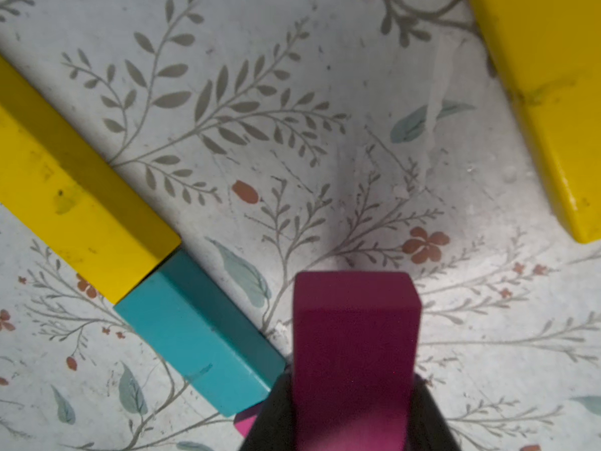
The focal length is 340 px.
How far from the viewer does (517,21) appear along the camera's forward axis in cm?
6.5

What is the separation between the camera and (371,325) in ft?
0.246

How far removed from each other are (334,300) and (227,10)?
79mm

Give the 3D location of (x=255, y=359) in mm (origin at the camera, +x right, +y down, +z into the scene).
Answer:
(-16, 46, 135)

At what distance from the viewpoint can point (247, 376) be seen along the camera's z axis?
5.28 inches

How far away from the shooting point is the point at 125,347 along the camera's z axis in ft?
0.552

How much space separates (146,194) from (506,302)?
5.14 inches

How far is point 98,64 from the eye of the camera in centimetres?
11.3

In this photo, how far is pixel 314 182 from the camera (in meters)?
0.110

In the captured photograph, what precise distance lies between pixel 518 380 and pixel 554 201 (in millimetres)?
72

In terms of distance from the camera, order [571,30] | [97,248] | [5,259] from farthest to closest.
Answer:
[5,259], [97,248], [571,30]

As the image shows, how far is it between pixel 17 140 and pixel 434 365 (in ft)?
0.510

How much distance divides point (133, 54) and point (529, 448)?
20.0 centimetres

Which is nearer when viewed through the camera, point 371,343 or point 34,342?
point 371,343

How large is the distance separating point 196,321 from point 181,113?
6.6 centimetres

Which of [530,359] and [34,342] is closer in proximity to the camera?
[530,359]

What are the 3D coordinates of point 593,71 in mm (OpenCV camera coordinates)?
(66, -32, 64)

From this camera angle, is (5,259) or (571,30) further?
(5,259)

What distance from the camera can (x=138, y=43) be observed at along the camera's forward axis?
0.106 meters

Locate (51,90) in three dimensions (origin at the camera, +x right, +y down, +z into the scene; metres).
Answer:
(-0.079, -0.041, 0.122)

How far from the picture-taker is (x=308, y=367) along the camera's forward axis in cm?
8.1

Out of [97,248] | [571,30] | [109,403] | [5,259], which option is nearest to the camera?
[571,30]

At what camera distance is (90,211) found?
120 mm
